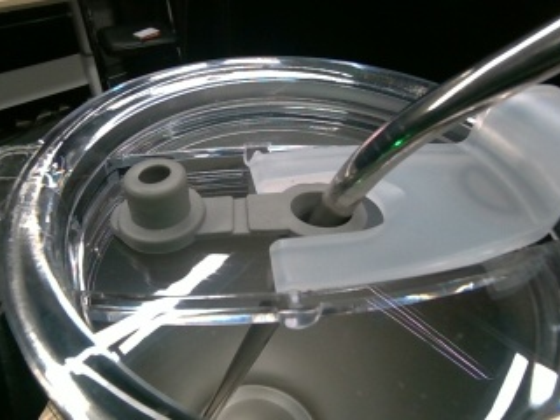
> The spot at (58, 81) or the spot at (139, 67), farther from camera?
The spot at (139, 67).
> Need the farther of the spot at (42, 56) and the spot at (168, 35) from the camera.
The spot at (168, 35).
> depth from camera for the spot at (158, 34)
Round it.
Approximately 2.0 metres.
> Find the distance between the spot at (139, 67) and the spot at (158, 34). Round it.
Approximately 0.2 metres.
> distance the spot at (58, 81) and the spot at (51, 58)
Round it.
Approximately 0.1 metres.
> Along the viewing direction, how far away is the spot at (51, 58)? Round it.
Approximately 1.8 metres.
